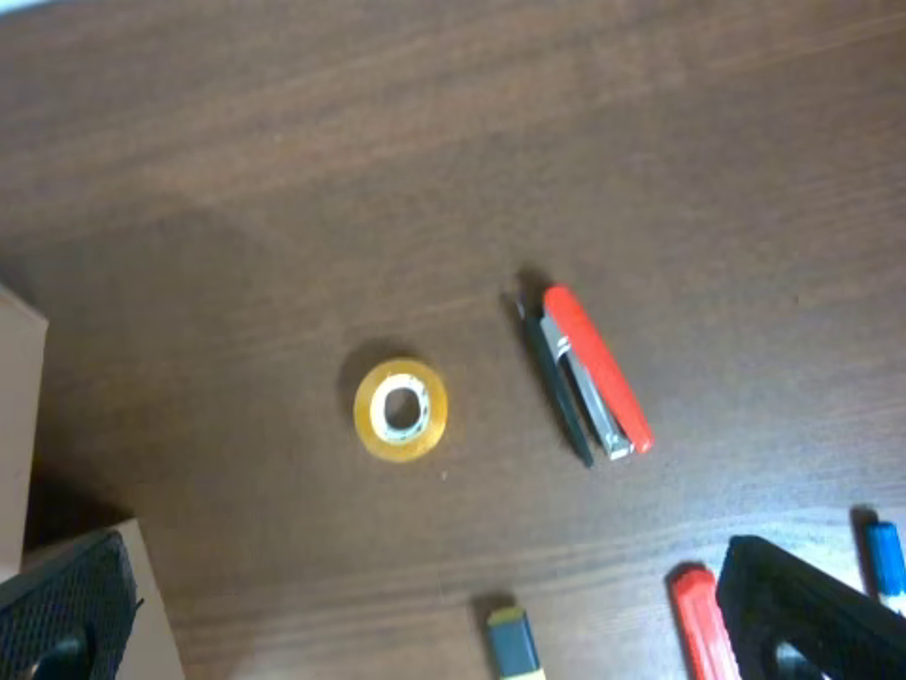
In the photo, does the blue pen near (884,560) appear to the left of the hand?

No.

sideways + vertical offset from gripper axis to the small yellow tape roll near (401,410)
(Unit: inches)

It's 0.8 inches left and 4.7 inches down in the gripper's frame.

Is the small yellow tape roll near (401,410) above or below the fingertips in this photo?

The small yellow tape roll near (401,410) appears above the fingertips in the photo.

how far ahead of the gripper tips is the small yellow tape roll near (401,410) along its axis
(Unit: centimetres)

Around 24.1 centimetres to go.

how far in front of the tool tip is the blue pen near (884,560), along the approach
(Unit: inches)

About 7.3 inches along the axis.

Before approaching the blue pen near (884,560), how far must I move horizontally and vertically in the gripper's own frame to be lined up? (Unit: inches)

The in-plane displacement from the gripper axis to the blue pen near (884,560) amounts to 9.8 inches right and 7.1 inches down.

